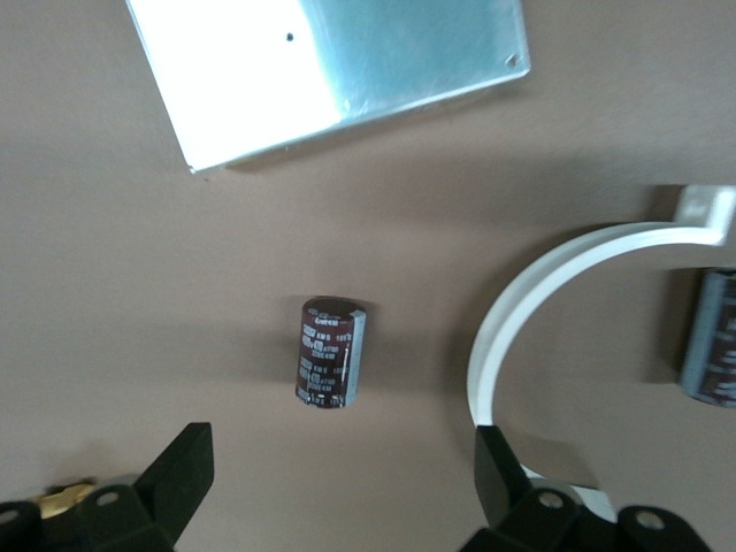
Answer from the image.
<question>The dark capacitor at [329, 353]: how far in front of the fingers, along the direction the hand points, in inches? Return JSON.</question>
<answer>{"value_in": 1.5}</answer>
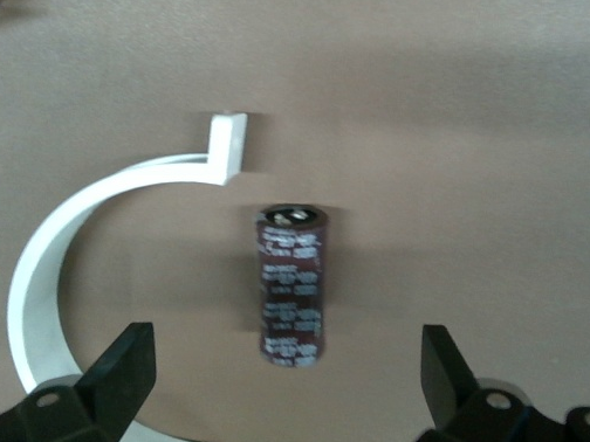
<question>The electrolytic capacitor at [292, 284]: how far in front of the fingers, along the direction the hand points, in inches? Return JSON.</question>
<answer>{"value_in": 0.6}</answer>
